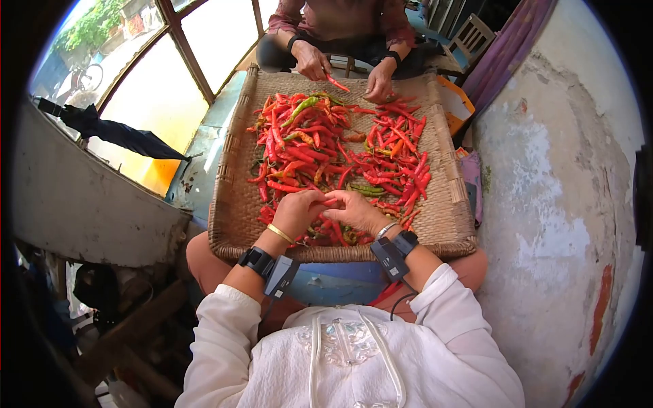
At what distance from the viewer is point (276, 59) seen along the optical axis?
577 millimetres

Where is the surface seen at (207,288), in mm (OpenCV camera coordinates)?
(-243, 177, 333)

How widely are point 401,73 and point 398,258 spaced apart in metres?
0.675

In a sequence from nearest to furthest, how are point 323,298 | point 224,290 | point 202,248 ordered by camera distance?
point 224,290, point 202,248, point 323,298

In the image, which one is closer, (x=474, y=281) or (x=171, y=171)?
(x=474, y=281)

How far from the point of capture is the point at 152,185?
2.310ft

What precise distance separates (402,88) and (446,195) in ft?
1.331

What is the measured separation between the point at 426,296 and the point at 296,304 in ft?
0.962

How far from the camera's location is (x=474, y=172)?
70.6 cm

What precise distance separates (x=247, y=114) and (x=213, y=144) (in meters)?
0.544

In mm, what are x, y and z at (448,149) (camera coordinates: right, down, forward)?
(313, -130, 488)

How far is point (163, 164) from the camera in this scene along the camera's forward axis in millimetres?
740

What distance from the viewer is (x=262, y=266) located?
30.6 centimetres

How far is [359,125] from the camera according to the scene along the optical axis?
1.947 feet

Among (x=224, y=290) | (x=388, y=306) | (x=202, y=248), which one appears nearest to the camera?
(x=224, y=290)

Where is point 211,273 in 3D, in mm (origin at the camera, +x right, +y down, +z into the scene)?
(-226, 141, 329)

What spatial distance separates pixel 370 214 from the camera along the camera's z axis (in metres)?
0.355

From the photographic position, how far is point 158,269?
0.586 m

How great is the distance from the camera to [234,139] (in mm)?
460

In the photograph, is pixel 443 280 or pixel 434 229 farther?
pixel 434 229

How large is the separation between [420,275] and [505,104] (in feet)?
2.630

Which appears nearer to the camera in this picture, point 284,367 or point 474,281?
point 284,367

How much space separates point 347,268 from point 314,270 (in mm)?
129
